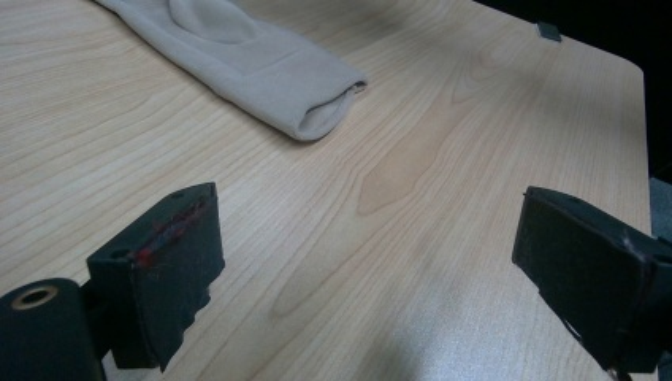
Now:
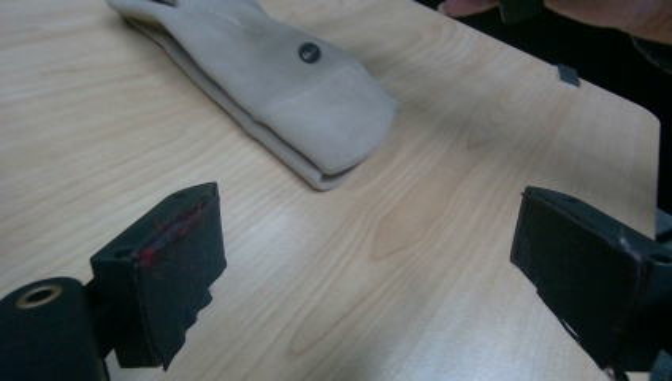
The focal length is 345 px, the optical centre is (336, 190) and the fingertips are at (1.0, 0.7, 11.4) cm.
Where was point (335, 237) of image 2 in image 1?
[317, 195]
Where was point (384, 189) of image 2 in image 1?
[367, 145]
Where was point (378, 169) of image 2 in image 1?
[359, 125]
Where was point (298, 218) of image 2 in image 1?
[276, 178]
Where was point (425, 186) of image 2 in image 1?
[410, 141]
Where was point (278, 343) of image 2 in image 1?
[260, 305]
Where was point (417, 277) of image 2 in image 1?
[408, 230]
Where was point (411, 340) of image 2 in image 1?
[405, 294]
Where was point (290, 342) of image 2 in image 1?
[274, 303]
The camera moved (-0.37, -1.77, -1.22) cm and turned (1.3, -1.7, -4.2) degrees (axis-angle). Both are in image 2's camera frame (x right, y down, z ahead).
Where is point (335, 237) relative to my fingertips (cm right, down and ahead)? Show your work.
In image 1: (317, 195)
Lens distortion: small
Without the rotation = (317, 195) rotated by (-1.3, 1.7, 4.2) degrees = (327, 202)
Shift in y = 202 − 237 = -35 px
Pixels from centre = 202 − 190 = 12 px
Depth = (focal length × move down − pixels from centre × move ahead) / shift = (345 × (-1.77) − 12 × (-1.22)) / (-35) = (-610.65 − (-14.64)) / (-35) = -596.01 / (-35) = 17.0 cm
Right of the camera = (x − centre x) × depth / focal length = (335 − 336) × 17.0 / 345 = 0.0 cm
Down from the camera = (y − centre y) × depth / focal length = (237 − 190) × 17.0 / 345 = 2.3 cm
From the fingertips = (right, down, depth) − fingertips = (0.0, 2.3, 17.0) − (1.0, 0.7, 11.4) = (-1.0, 1.6, 5.6) cm
Between the fingers? no
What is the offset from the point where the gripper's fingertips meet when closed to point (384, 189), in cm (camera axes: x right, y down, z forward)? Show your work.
In image 1: (367, 145)
Lens distortion: small
Without the rotation = (367, 145) rotated by (-1.3, 1.7, 4.2) degrees = (380, 156)
Shift in y = 156 − 189 = -33 px
Pixels from centre = 156 − 190 = -34 px
Depth = (focal length × move down − pixels from centre × move ahead) / shift = (345 × (-1.77) − (-34) × (-1.22)) / (-33) = (-610.65 − 41.48) / (-33) = -652.13 / (-33) = 19.8 cm
Right of the camera = (x − centre x) × depth / focal length = (384 − 336) × 19.8 / 345 = 2.8 cm
Down from the camera = (y − centre y) × depth / focal length = (189 − 190) × 19.8 / 345 = -0.1 cm
From the fingertips = (right, down, depth) − fingertips = (2.8, -0.1, 19.8) − (1.0, 0.7, 11.4) = (1.8, -0.8, 8.4) cm
Between the fingers? no
